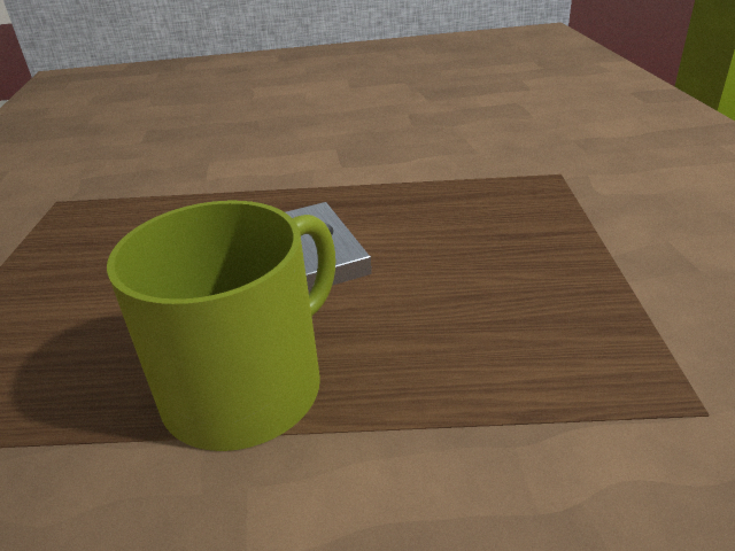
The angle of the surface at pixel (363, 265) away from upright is 1°.
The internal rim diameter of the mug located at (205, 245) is 7.8 cm.
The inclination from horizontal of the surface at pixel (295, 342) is 90°.
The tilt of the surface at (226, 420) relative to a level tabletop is 90°.
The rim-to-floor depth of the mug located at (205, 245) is 8.4 cm.
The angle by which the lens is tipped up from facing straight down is 55°.
